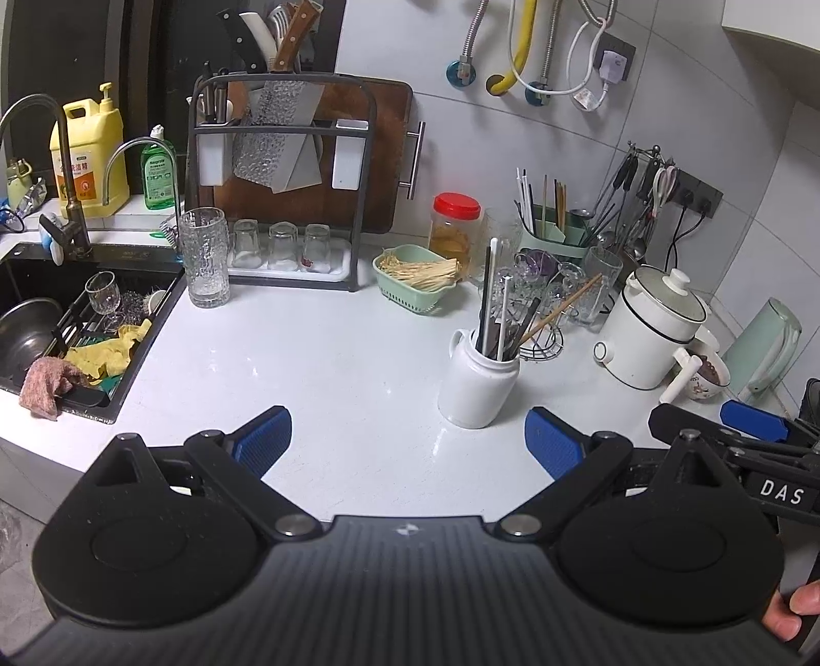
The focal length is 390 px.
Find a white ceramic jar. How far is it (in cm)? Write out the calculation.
Location: (476, 384)
Endpoints: (447, 369), (507, 398)
Apparent size = √((507 - 447)² + (398 - 369)²) = 67 px
Real size ≈ 8.4 cm
Distance = focal length · real size / apparent size = 390 · 8.4 / 67 = 48.9 cm
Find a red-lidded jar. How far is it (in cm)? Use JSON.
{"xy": [456, 213], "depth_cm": 69.0}
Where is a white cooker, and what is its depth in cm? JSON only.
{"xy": [656, 317], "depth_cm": 54.3}
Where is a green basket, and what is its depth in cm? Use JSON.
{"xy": [416, 302], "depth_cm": 64.5}
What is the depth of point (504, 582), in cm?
4.6
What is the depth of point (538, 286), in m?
0.66
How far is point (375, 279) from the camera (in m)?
0.74
